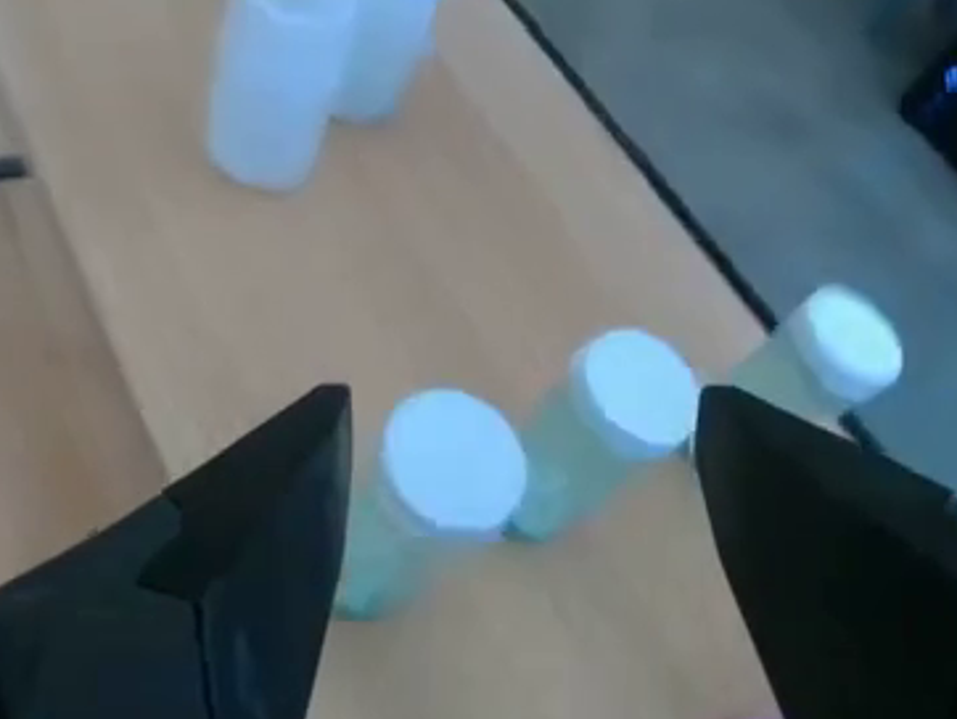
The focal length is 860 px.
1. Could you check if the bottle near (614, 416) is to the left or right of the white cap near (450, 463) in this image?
Right.
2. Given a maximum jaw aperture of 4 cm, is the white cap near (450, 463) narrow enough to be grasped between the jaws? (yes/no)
Yes.
